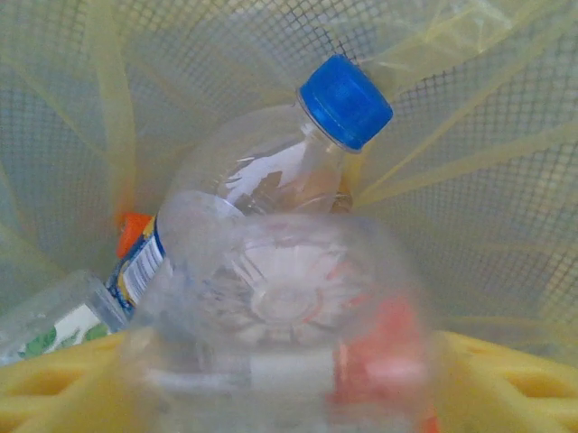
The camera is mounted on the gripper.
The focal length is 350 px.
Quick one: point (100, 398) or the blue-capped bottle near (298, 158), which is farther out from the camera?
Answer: the blue-capped bottle near (298, 158)
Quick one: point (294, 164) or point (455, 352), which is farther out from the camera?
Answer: point (294, 164)
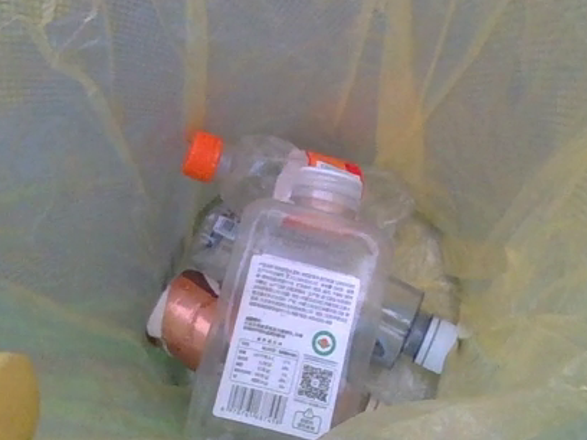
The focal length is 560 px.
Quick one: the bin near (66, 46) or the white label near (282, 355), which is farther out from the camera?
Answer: the white label
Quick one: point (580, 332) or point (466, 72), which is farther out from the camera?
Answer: point (466, 72)
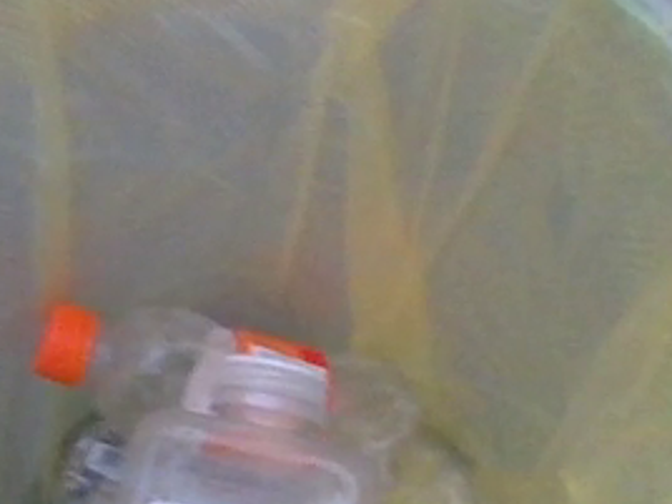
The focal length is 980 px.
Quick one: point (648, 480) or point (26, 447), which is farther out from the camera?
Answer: point (26, 447)
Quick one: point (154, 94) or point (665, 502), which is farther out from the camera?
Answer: point (154, 94)
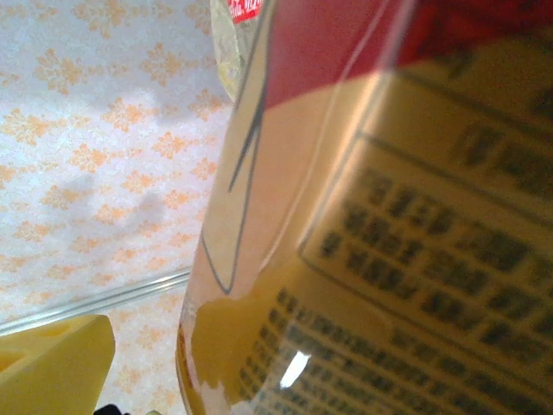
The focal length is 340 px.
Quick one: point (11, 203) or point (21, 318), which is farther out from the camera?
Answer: point (21, 318)
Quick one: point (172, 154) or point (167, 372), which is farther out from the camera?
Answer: point (167, 372)
